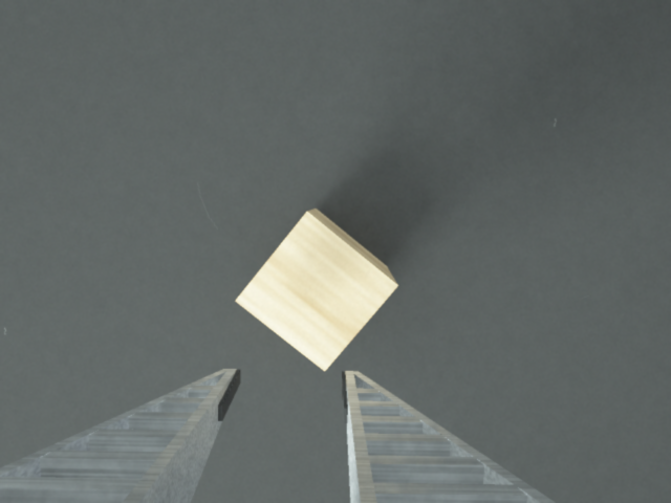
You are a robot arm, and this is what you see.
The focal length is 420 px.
To grasp pixel (x=459, y=286), the jaws have to slide right.
To center the block seen at (x=318, y=288) on the tool axis, the gripper moves one centimetre to the right and two centimetres up.
From the current fingertip position, pixel (x=529, y=68) is reached by moving nine centimetres to the right, ten centimetres up and six centimetres forward.
